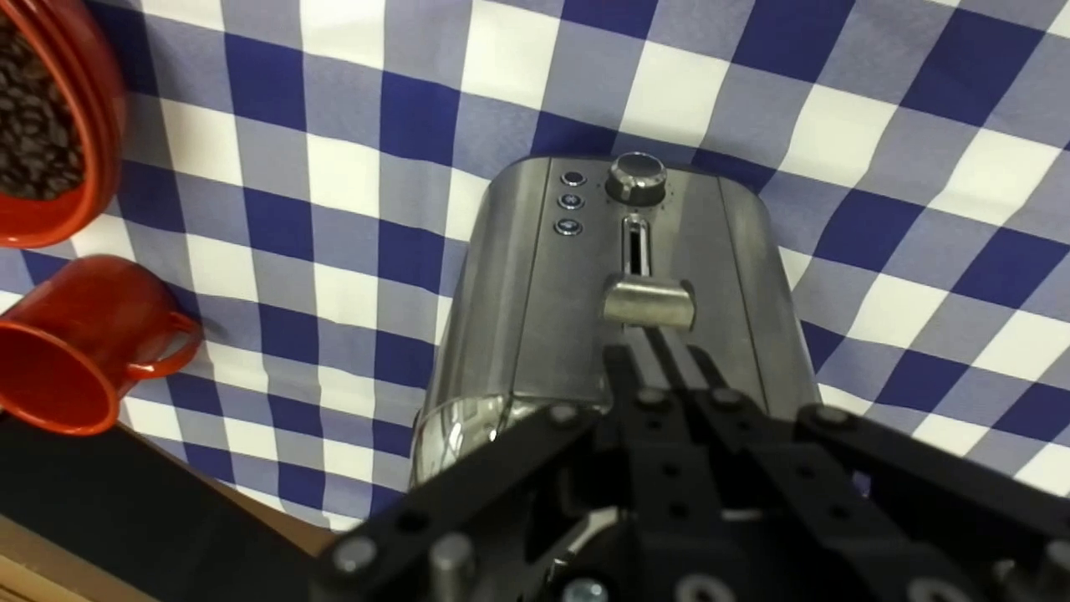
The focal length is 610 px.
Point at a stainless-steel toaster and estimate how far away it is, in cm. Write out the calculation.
Pixel: (622, 243)
Opposite edges: (447, 325), (782, 266)
Apparent size = sqrt((782 - 447)**2 + (325 - 266)**2) = 340 px
Real size ~ 14.1 cm
Depth = focal length * real size / apparent size = 610 * 14.1 / 340 = 25.3 cm
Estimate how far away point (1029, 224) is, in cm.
31.2
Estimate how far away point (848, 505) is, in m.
0.090
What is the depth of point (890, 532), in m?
0.083
